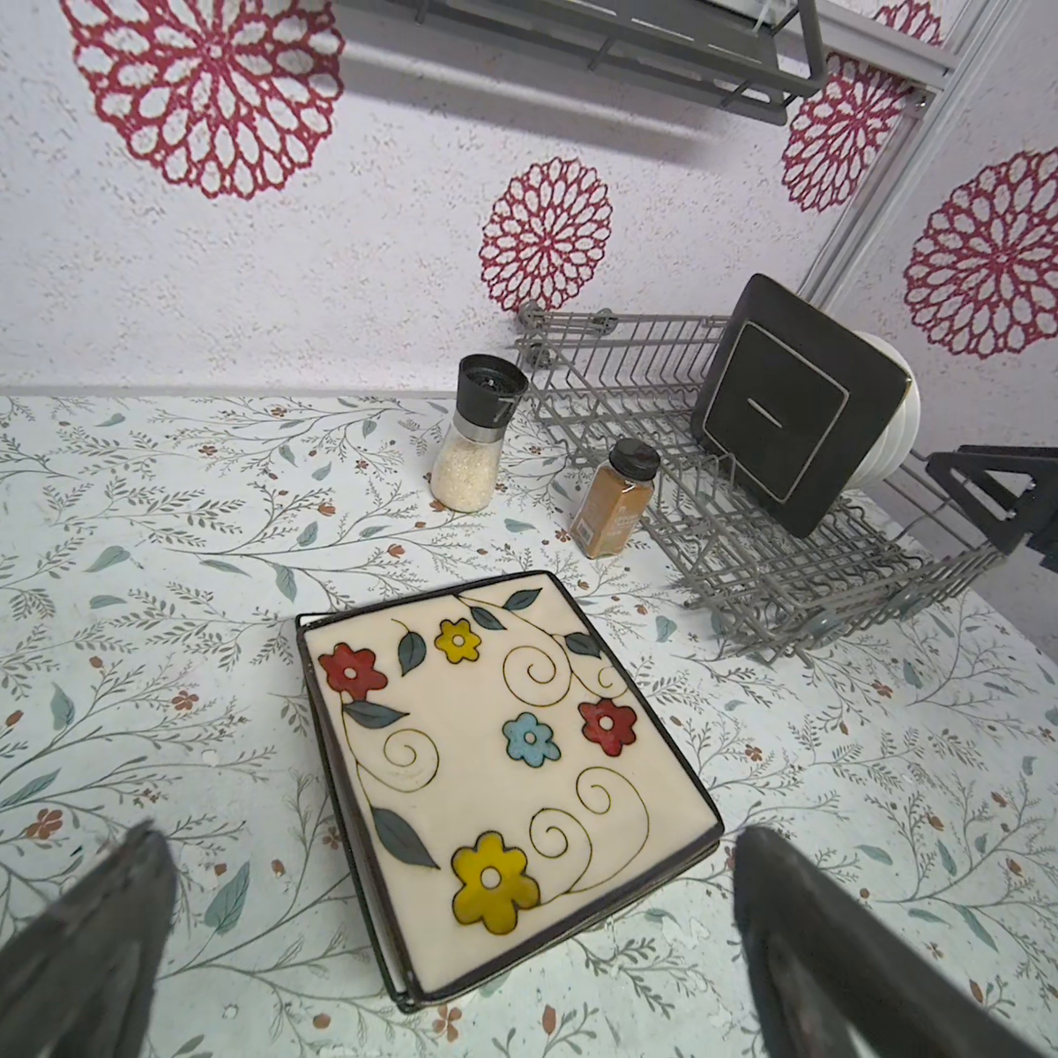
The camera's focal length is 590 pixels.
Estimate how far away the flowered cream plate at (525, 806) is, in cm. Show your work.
Real span ≈ 21.8 cm
Edge pixels: (459, 586), (564, 937)
Span in pixels = √((564 - 459)² + (937 - 586)²) = 366 px
Depth = focal length · real span / span in pixels = 590 · 21.8 / 366 = 35.1 cm
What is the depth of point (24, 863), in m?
0.305
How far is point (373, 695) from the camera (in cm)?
37.8
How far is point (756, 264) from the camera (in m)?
0.835
